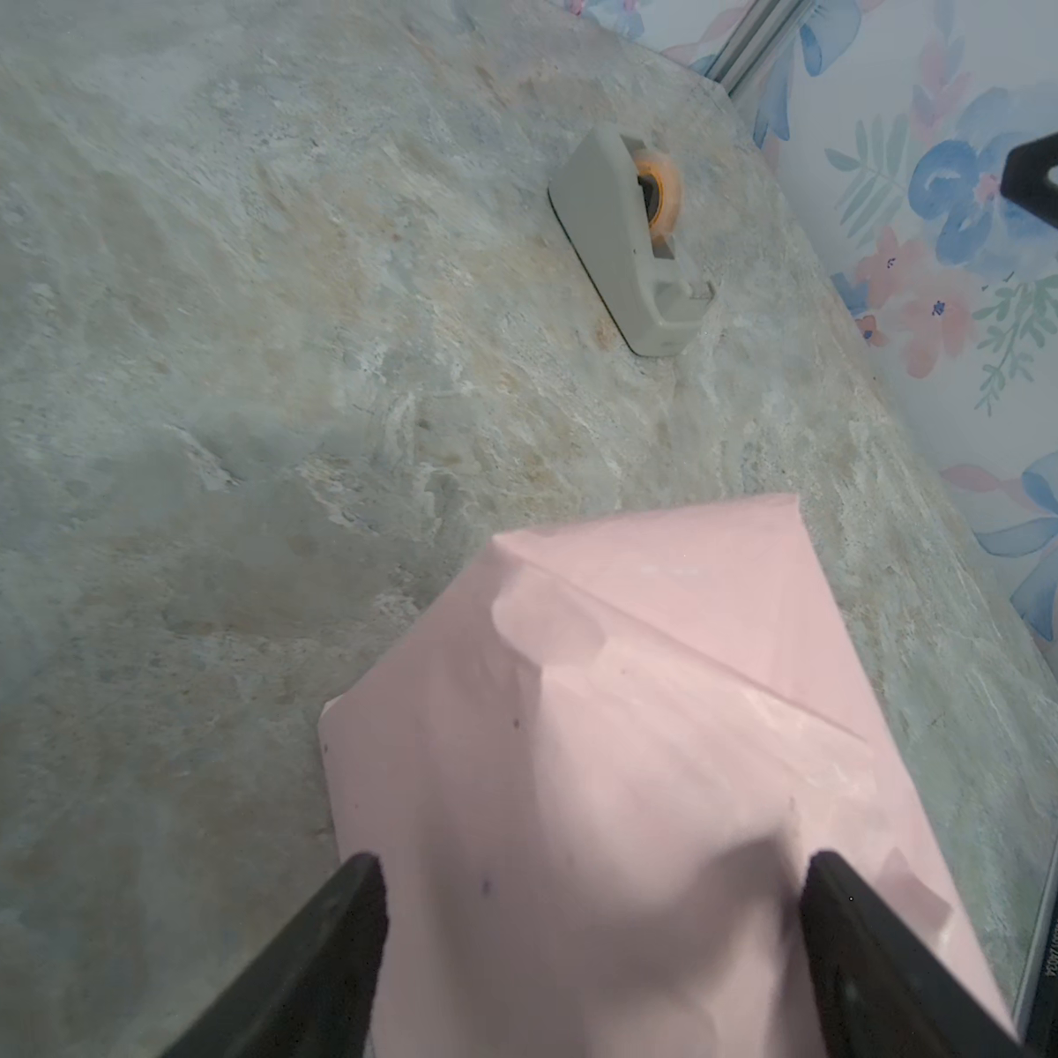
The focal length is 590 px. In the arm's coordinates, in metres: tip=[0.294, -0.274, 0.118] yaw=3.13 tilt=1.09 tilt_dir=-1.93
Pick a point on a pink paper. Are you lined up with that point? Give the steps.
Pink paper: at (637, 697)
Spot straight below the gripper: (594, 885)
Error right in the image ≈ -0.003 m
Error up in the image ≈ 0.023 m
Image right, in the arm's axes = (cos(yaw), sin(yaw)) = (cos(3.13), sin(3.13)) = (-1.000, 0.012)
Image up, in the arm's axes = (-sin(yaw), cos(yaw)) = (-0.012, -1.000)
Move = error right * image right + error up * image up = -0.003 * (-1.000, 0.012) + 0.023 * (-0.012, -1.000) = (0.003, -0.023) m
New position = tip + move = (0.294, -0.274) + (0.003, -0.023) = (0.297, -0.297) m
Length of the move = sqrt(0.003^2 + (-0.023)^2) = 0.023 m
Lined up (within 0.02 m)? 0.023 >= 0.02, so no
